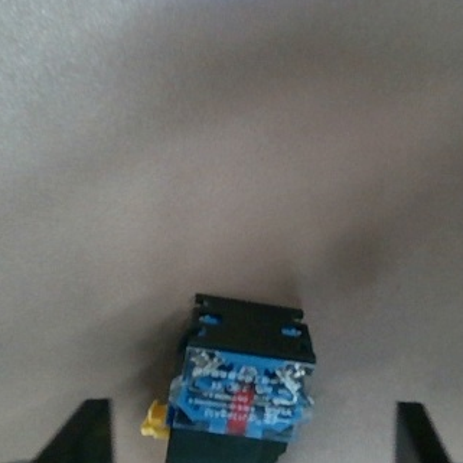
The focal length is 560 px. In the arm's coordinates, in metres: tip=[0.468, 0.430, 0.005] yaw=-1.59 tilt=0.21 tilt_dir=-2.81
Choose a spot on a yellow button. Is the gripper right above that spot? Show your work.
Yellow button: pixel (240, 426)
Going straight down, the gripper lands at: (258, 421)
Gap right in the picture: about -0.004 m
Gap up in the picture: about 0.018 m
Picture right, in the arm's axes = (cos(yaw), sin(yaw)) = (cos(-1.59), sin(-1.59)) = (-0.019, -1.000)
Picture up, in the arm's axes = (-sin(yaw), cos(yaw)) = (1.000, -0.019)
Move = gap right * picture right + gap up * picture up = -0.004 * (-0.019, -1.000) + 0.018 * (1.000, -0.019) = (0.018, 0.004) m
Goal = tip + move = (0.468, 0.430) + (0.018, 0.004) = (0.486, 0.434) m
Length of the move = sqrt(0.018^2 + 0.004^2) = 0.018 m
Lined up (within 0.02 m)? 0.018 < 0.02, so yes
